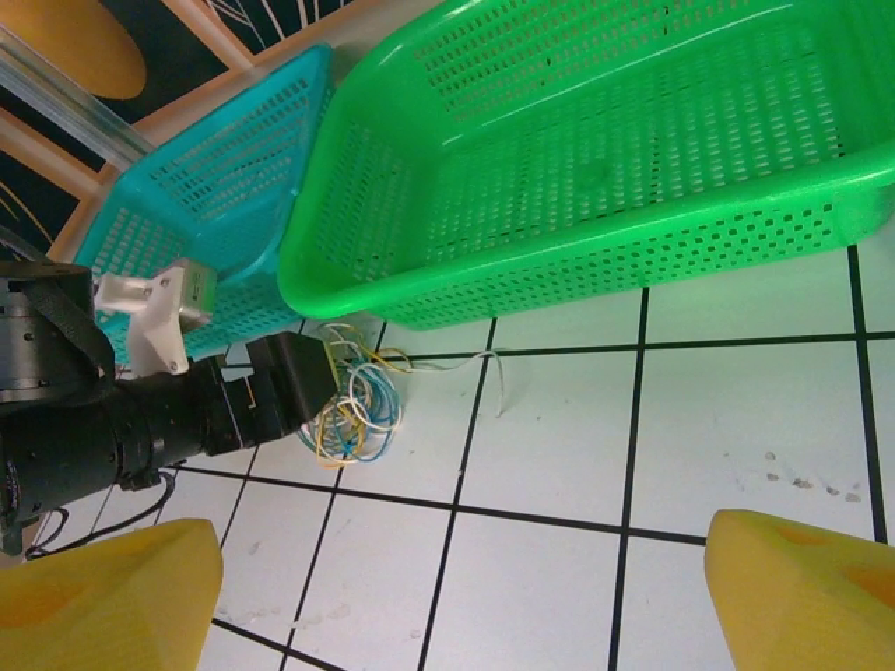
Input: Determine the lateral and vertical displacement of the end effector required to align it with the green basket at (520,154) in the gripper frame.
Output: Right 5.5 cm, then up 1.0 cm
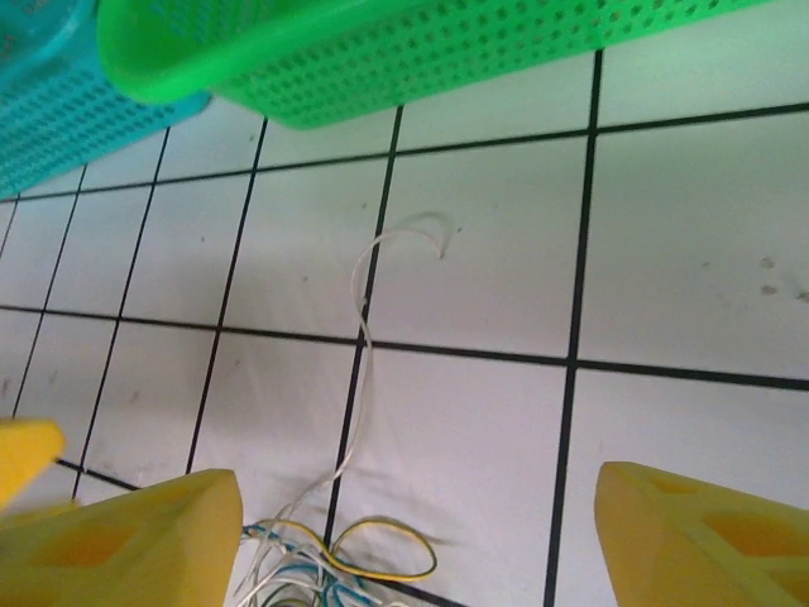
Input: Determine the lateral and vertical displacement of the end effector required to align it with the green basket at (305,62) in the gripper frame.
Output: Left 4.5 cm, then up 7.2 cm
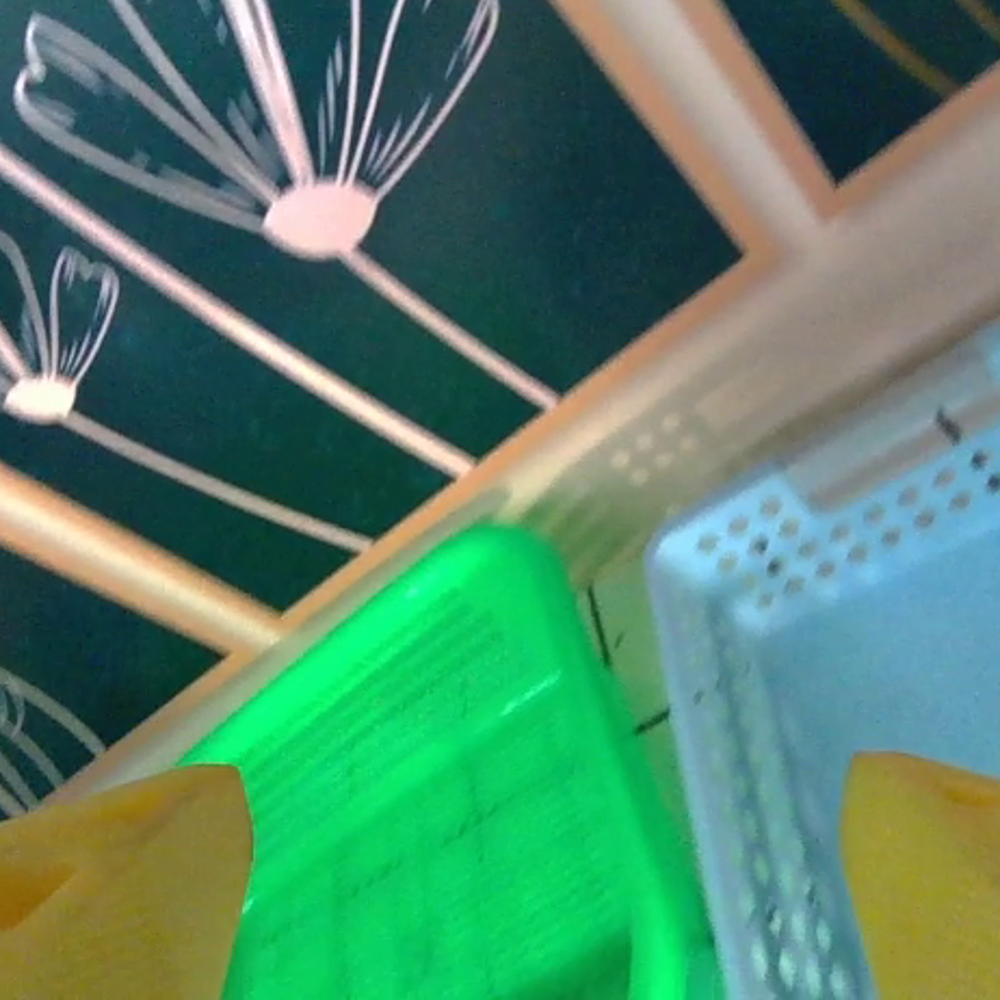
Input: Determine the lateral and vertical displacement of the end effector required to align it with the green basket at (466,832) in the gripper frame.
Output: Left 3.1 cm, then down 28.4 cm
